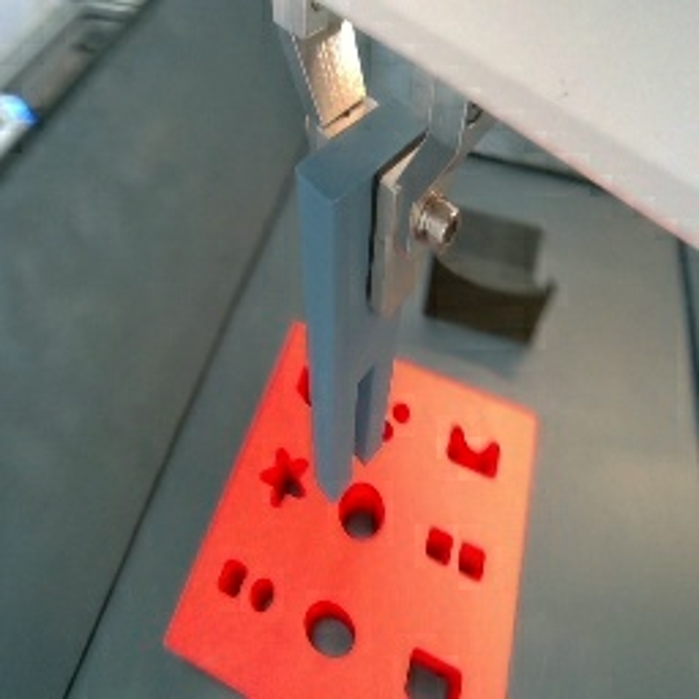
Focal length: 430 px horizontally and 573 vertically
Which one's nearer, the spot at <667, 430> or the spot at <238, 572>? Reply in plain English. Of the spot at <667, 430> and the spot at <238, 572>, the one in front from the camera's view is the spot at <238, 572>.
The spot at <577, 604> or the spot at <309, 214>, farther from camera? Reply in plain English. Comparing the spot at <309, 214> and the spot at <577, 604>, the more distant object is the spot at <577, 604>.
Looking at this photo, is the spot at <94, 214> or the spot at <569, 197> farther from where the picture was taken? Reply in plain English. Of the spot at <94, 214> and the spot at <569, 197>, the one farther from the camera is the spot at <569, 197>.
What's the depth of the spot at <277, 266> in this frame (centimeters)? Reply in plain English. The depth at the spot at <277, 266> is 52.0 centimetres.
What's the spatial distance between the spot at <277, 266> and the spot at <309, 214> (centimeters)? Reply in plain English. A straight line from the spot at <277, 266> to the spot at <309, 214> would be 40.7 centimetres long.
